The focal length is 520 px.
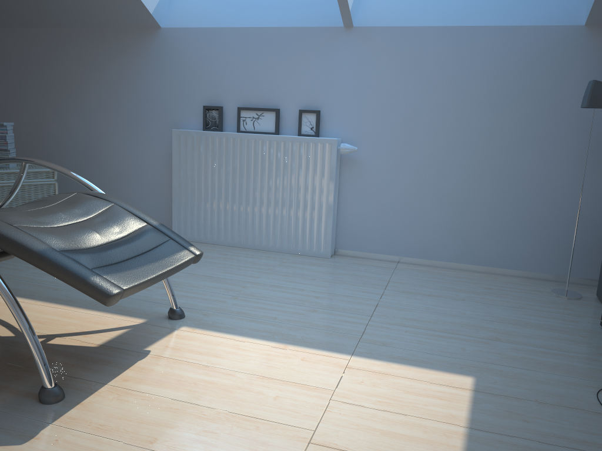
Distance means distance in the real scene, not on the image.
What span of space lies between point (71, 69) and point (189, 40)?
40.4 inches

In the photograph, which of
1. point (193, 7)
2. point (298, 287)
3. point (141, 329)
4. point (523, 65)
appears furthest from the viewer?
point (193, 7)

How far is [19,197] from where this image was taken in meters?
3.34

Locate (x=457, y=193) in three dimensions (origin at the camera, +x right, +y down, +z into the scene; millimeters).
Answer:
(993, -203, 3303)

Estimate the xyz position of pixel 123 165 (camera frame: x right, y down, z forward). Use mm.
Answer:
(-1363, -457, 3995)

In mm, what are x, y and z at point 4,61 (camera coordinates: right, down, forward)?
(-2361, -1303, 4150)

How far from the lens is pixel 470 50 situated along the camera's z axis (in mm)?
3137

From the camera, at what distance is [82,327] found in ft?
7.24

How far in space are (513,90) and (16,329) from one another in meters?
2.90

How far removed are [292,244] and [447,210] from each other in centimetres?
104

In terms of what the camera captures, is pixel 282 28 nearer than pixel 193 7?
Yes

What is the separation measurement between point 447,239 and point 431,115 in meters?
0.80

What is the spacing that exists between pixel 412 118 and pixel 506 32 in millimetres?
723

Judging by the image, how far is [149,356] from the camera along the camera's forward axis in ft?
6.46

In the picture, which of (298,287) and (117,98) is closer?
(298,287)

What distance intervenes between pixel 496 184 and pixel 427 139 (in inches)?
20.1

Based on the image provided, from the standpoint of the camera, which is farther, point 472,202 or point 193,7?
point 193,7

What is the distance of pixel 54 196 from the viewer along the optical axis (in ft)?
7.32

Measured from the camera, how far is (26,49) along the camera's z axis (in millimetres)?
4068

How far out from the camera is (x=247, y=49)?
3.55m

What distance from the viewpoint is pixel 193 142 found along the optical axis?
144 inches

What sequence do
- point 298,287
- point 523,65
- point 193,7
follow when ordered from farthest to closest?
point 193,7, point 523,65, point 298,287

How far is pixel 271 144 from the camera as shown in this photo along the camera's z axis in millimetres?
3480
